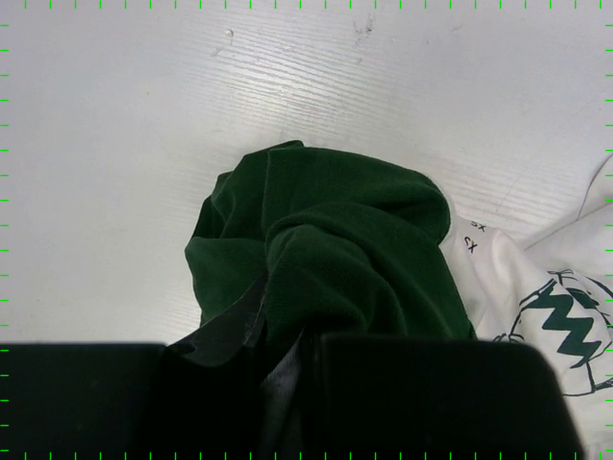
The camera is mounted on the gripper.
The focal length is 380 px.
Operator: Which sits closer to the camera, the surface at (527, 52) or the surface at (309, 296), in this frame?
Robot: the surface at (309, 296)
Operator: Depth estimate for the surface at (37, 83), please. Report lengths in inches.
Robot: roughly 10.5 inches
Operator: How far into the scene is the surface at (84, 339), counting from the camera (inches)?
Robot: roughly 11.6 inches
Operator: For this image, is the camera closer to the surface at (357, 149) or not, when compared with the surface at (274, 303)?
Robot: no
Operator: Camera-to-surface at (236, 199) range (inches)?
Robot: roughly 8.4 inches
